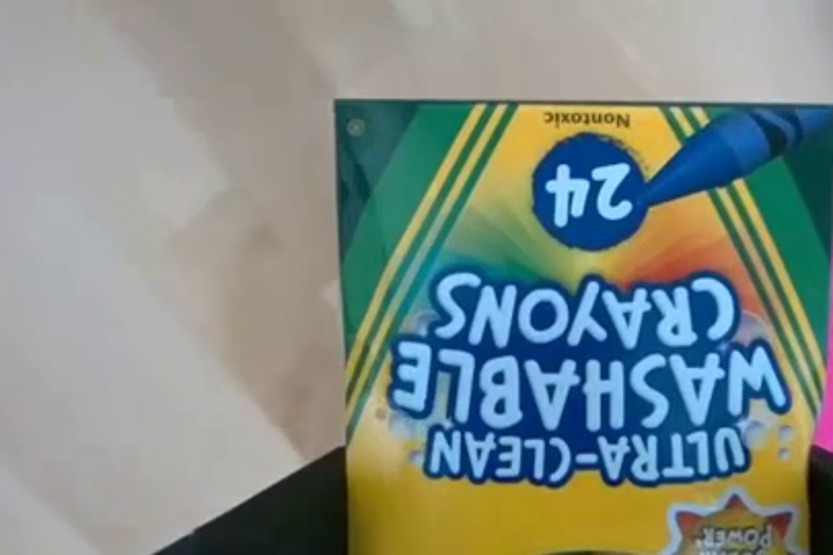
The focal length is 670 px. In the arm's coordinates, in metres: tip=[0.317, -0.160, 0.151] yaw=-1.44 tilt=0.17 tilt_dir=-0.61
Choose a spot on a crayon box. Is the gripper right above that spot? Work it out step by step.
Crayon box: pixel (576, 391)
Going straight down, the gripper lands at: (560, 484)
Error right in the image ≈ -0.002 m
Error up in the image ≈ 0.020 m
Image right, in the arm's axes = (cos(yaw), sin(yaw)) = (cos(-1.44), sin(-1.44)) = (0.130, -0.991)
Image up, in the arm's axes = (-sin(yaw), cos(yaw)) = (0.991, 0.130)
Move = error right * image right + error up * image up = -0.002 * (0.130, -0.991) + 0.020 * (0.991, 0.130) = (0.020, 0.005) m
Target = tip + move = (0.317, -0.160) + (0.020, 0.005) = (0.337, -0.155) m
Length of the move = sqrt(0.020^2 + 0.005^2) = 0.021 m
Lined up (within 0.02 m)? 0.021 >= 0.02, so no
